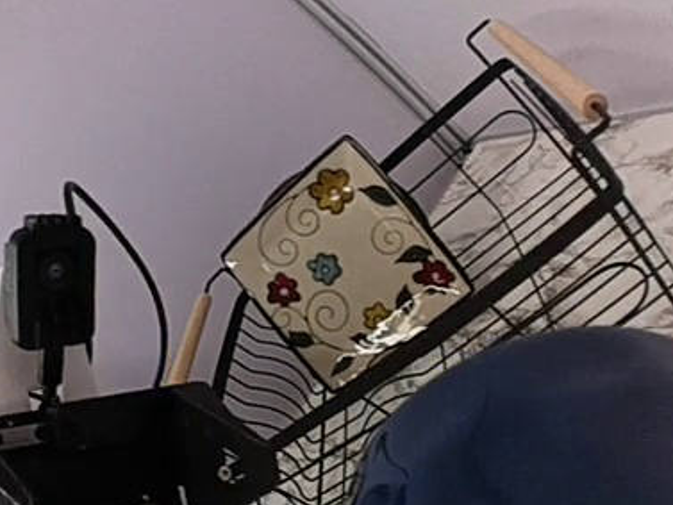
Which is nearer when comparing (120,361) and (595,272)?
(595,272)

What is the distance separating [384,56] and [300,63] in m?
0.129

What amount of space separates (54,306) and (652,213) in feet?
1.641

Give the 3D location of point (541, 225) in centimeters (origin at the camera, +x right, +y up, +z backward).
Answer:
(21.3, 2.9, -61.8)

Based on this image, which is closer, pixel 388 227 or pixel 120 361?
pixel 388 227

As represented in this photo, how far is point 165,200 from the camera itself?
776 millimetres

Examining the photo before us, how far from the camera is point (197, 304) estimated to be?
717 millimetres

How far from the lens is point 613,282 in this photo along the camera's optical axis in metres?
0.503

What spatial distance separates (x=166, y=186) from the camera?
2.550 ft

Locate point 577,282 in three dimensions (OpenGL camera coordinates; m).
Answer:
(0.220, -0.025, -0.534)

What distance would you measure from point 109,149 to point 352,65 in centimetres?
37.5

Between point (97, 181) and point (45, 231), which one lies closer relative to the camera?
point (45, 231)

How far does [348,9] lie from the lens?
84.1cm

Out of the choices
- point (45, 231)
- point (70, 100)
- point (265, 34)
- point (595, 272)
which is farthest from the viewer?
point (265, 34)

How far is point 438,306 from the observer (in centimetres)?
63.9

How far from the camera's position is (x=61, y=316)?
0.747 feet

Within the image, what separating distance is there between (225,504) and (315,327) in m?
0.469

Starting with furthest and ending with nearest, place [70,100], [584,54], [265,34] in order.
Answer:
[265,34], [70,100], [584,54]

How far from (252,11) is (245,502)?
0.750 meters

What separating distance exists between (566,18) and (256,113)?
0.427m

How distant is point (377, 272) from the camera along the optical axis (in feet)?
2.155

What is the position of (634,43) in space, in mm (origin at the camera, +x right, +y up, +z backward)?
(308, 217, -562)

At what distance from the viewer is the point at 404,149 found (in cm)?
65.5
